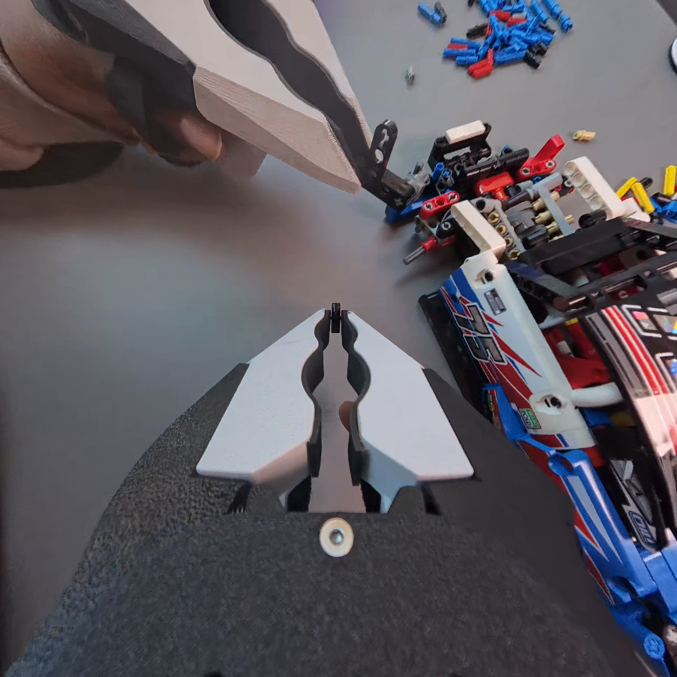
pixel x=194, y=434 camera distance	2.8 in
viewer distance to pixel x=79, y=412	6.6 in
distance from camera to pixel x=72, y=446	6.4 in
camera-nearest of pixel x=199, y=37 and pixel x=659, y=217	pixel x=199, y=37
which farther pixel x=110, y=17 vs pixel x=620, y=268	pixel x=620, y=268
distance pixel x=79, y=412 to pixel x=72, y=446	0.7 in
